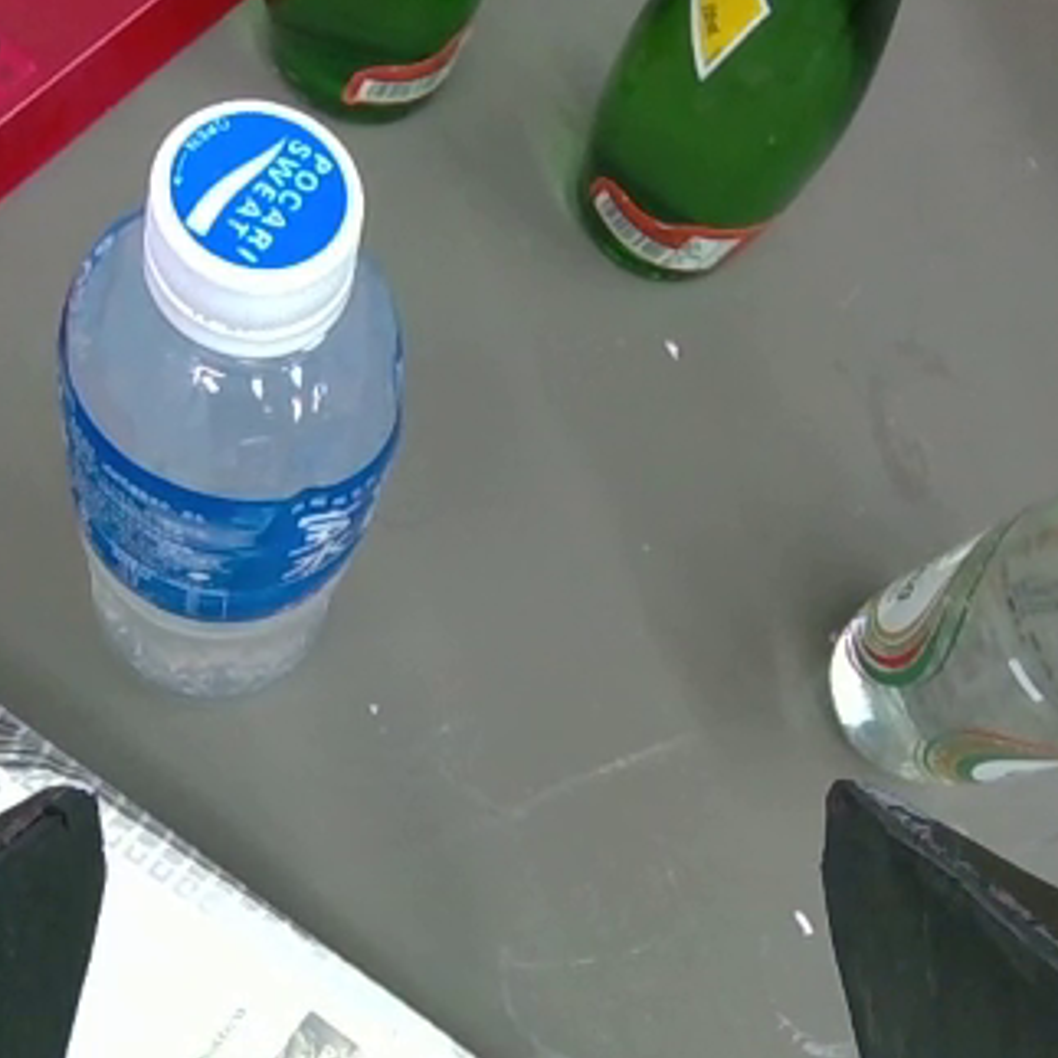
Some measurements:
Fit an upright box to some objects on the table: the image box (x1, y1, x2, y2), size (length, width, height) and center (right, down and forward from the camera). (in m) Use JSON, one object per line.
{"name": "plastic water bottle", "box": [59, 102, 403, 694], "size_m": [0.055, 0.046, 0.207], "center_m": [-0.064, -0.003, 0.267]}

